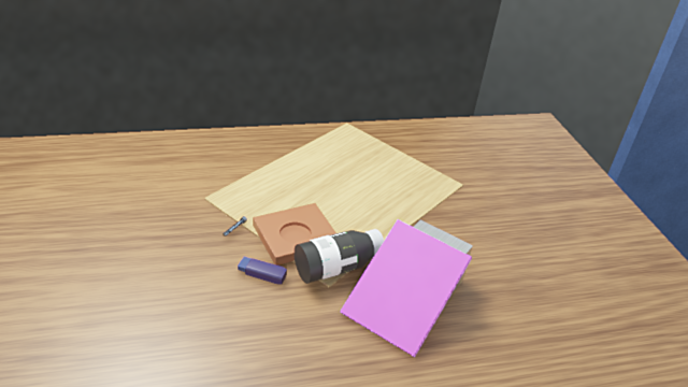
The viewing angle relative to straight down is 53 deg.
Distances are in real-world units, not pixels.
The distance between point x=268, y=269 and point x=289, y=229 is 7 cm.
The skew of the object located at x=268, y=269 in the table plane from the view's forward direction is 76 deg.
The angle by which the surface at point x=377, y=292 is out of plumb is 57 deg.
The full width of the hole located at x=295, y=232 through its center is 4 cm.
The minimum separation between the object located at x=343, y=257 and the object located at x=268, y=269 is 1 cm.
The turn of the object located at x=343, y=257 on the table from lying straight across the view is 27 deg.
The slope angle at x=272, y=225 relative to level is 0 deg.
